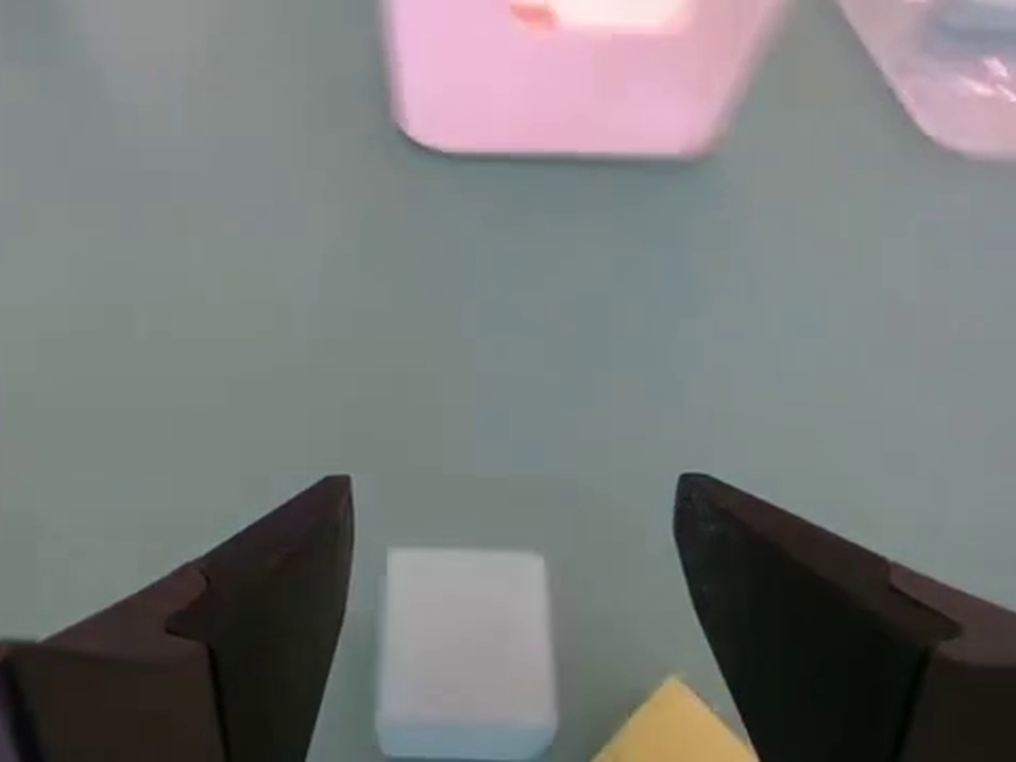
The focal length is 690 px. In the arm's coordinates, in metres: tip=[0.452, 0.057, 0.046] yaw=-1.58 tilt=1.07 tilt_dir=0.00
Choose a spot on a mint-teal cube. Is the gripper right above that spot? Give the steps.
Mint-teal cube: at (464, 646)
Spot straight below the gripper: (501, 579)
Error right in the image ≈ -0.007 m
Error up in the image ≈ -0.013 m
Image right, in the arm's axes = (cos(yaw), sin(yaw)) = (cos(-1.58), sin(-1.58)) = (-0.009, -1.000)
Image up, in the arm's axes = (-sin(yaw), cos(yaw)) = (1.000, -0.009)
Move = error right × image right + error up × image up = -0.007 × (-0.009, -1.000) + (-0.013) × (1.000, -0.009) = (-0.013, 0.007) m
Goal = tip + move = (0.452, 0.057) + (-0.013, 0.007) = (0.439, 0.064) m
Length of the move = √((-0.013)² + 0.007²) = 0.015 m
Lined up (within 0.02 m)? 0.015 < 0.02, so yes
